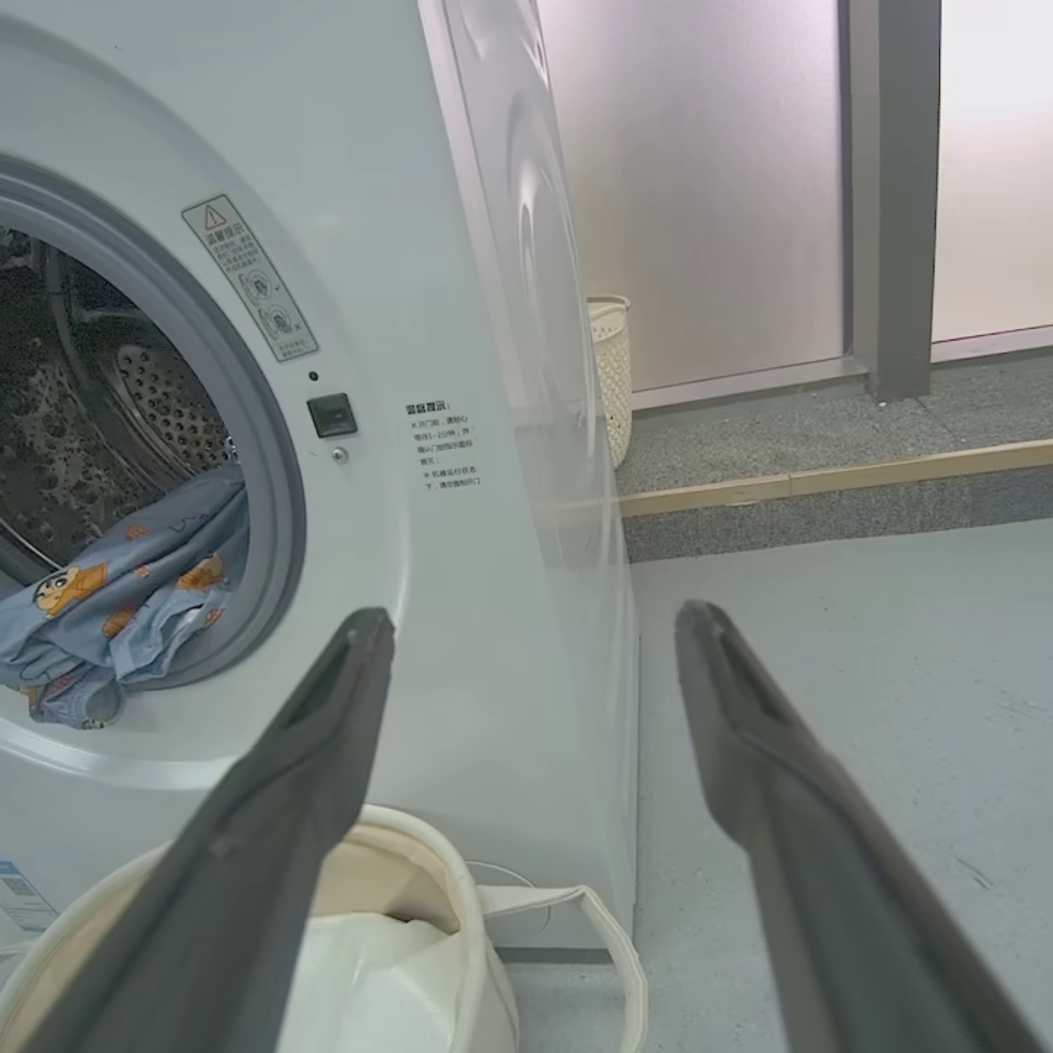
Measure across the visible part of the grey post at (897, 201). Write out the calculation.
Actual size ≈ 14.0 cm
Edge pixels: (843, 201), (936, 201)
Apparent size = 936 - 843 = 93 px
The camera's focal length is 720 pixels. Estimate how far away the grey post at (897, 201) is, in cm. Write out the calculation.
Depth = focal length · actual size / apparent size = 720 · 14.0 / 93 = 108.4 cm
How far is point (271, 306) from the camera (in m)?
0.368
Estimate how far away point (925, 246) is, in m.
1.083
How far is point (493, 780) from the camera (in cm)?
49.0
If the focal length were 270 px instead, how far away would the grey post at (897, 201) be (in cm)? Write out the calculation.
Depth = focal length · actual size / apparent size = 270 · 14.0 / 93 = 40.6 cm
